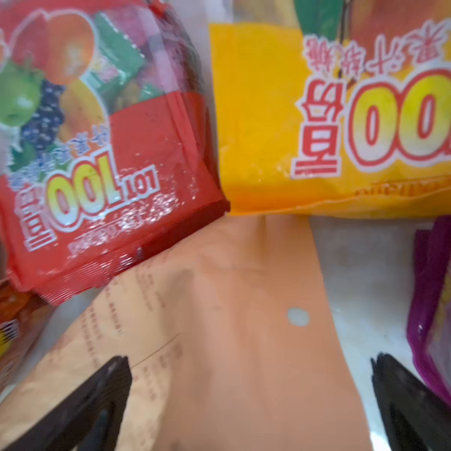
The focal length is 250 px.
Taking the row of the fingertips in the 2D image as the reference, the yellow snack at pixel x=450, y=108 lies above it.
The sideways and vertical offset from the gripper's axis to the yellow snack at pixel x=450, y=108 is 6.2 cm right and 8.3 cm up.
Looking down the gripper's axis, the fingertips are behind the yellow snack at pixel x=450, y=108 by 2.0 cm.
